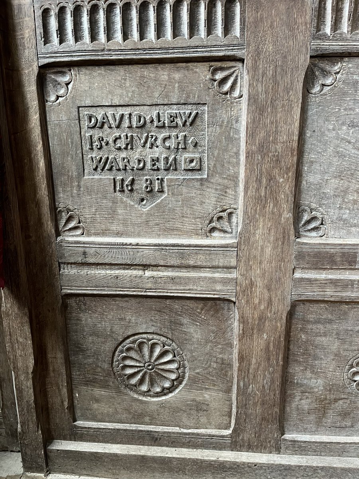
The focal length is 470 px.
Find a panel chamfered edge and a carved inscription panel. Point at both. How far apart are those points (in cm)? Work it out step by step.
Panel chamfered edge: at (151, 435), depth ≈ 97.6 cm
Carved inscription panel: at (146, 147), depth ≈ 86.9 cm
Gap in the image plane ≈ 57.2 cm
Depth gap = 97.6 − 86.9 = 10.7 cm
Distance = √(gap in the image plane² + depth gap²) = √(57.2² + 10.7²) = 58.2 cm
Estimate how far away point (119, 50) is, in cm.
82.1
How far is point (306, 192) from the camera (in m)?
0.859
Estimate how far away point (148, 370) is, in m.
0.956
